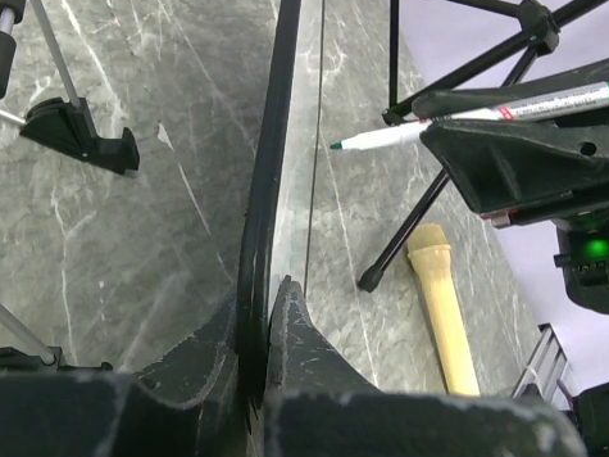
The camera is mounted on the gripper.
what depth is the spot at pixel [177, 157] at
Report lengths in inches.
Depth: 15.5 inches.

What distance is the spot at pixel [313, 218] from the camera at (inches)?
Estimated at 19.5 inches.

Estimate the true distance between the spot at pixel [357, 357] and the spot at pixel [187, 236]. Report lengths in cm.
Roughly 20.2 centimetres.

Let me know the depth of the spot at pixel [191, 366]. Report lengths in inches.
It's roughly 3.2 inches from the lens.

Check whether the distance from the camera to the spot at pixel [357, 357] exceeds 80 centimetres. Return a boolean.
false

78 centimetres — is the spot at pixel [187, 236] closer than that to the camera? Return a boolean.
true

